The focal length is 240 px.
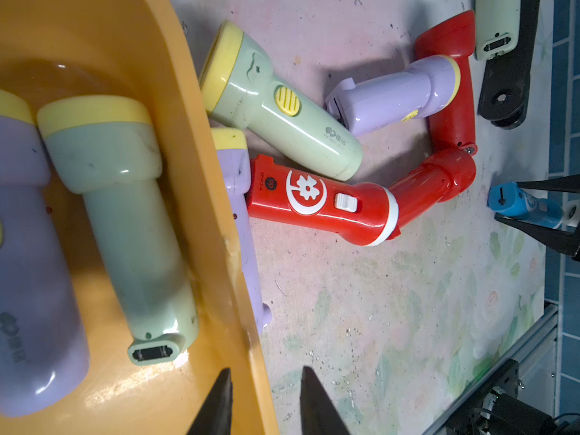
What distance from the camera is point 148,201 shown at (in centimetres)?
11.1

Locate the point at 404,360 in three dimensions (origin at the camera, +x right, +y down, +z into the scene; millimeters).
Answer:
(133, 158, 291)

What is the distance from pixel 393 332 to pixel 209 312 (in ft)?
0.741

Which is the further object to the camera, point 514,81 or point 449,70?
point 514,81

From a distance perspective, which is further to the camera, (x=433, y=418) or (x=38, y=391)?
(x=433, y=418)

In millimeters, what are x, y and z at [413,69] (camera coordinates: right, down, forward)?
(104, -117, 227)

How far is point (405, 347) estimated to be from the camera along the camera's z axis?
29.0 cm

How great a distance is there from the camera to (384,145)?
25.5 cm

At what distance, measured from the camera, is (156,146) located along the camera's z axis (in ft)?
0.375

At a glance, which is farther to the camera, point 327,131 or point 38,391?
point 327,131

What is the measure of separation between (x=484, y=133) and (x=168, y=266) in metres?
0.419

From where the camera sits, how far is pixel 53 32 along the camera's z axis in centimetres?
10.6

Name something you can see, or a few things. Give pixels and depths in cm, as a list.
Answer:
- orange-yellow storage box (114,37): 10.3 cm
- lilac flashlight (1,263): 8.1 cm

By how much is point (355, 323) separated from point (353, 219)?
115mm

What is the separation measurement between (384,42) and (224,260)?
10.02 inches

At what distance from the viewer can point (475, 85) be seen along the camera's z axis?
33.8cm

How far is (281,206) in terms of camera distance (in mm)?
161

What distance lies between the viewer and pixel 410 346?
29.6cm
